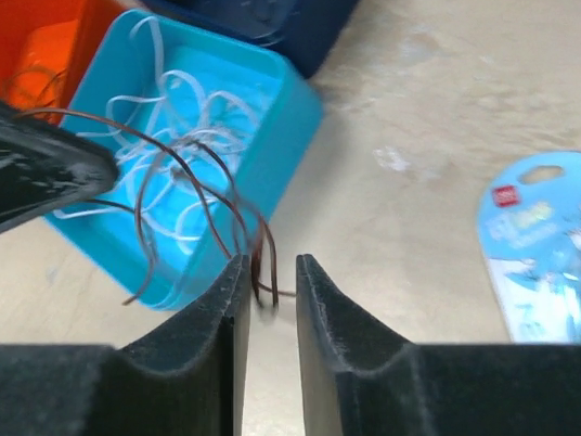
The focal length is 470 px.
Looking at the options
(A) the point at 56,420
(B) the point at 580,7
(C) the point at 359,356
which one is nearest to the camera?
(A) the point at 56,420

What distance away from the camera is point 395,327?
285 millimetres

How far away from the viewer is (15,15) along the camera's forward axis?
19.77 inches

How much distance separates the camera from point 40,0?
46.6 cm

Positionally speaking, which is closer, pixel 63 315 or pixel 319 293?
pixel 319 293

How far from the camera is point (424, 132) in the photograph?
303mm

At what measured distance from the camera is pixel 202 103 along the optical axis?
0.379 m

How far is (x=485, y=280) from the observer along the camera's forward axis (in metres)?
0.268

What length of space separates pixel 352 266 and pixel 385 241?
26 mm

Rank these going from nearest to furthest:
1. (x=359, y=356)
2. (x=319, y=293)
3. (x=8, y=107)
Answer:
1. (x=359, y=356)
2. (x=319, y=293)
3. (x=8, y=107)

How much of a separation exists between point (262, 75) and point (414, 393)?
0.356 m

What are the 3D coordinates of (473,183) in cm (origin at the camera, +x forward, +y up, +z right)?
(28.3, 2.0, 10.9)

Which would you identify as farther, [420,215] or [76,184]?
[420,215]

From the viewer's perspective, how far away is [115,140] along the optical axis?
0.412m

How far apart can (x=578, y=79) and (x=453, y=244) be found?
11.6 cm

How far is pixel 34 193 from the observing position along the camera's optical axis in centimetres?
17.4

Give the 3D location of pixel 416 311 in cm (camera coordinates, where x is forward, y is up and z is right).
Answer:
(28.1, -5.6, 7.5)

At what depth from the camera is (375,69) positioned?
32.8cm

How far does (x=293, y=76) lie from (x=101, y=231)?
227mm

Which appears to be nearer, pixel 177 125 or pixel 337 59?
pixel 337 59

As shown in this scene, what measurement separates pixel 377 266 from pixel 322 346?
0.746ft

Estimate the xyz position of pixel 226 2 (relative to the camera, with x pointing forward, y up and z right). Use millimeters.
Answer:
(402, 185, -56)

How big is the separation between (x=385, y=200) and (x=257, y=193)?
3.29 inches
